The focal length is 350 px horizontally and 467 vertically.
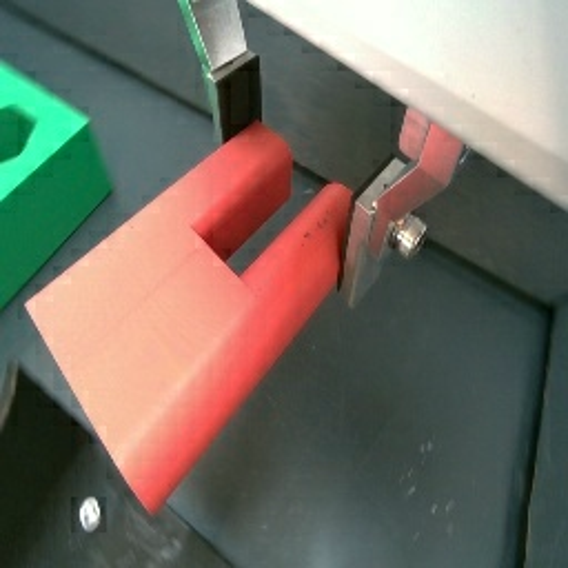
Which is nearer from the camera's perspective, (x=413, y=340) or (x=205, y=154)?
(x=413, y=340)

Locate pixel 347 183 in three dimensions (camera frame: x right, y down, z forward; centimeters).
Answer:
(5.5, -6.0, 27.4)

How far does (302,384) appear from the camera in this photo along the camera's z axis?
21.5cm

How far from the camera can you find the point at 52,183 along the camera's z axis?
234 millimetres

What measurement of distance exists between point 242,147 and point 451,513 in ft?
0.59

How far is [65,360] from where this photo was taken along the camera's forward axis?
0.10 metres

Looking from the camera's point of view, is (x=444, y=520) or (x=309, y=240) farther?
(x=444, y=520)

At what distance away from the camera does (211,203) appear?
0.13m

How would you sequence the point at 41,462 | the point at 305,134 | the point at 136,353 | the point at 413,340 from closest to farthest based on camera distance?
the point at 136,353 → the point at 41,462 → the point at 413,340 → the point at 305,134

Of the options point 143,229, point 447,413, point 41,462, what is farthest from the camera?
point 447,413

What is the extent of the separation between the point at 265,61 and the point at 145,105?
125 millimetres

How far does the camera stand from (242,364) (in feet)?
0.36

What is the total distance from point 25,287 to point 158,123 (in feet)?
0.50

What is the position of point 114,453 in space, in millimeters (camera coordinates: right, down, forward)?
(-42, 33, 89)

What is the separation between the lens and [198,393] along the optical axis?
0.10 m

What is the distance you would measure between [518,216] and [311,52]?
175 millimetres

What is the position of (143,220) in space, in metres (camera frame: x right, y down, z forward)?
(-0.049, -0.017, 0.126)

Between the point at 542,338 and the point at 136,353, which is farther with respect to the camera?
the point at 542,338

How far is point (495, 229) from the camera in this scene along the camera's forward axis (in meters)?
0.24

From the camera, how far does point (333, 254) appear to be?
13.0 centimetres

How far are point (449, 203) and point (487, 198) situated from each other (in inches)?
0.94

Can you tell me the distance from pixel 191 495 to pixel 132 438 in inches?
4.41

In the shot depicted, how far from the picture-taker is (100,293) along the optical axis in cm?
11.0
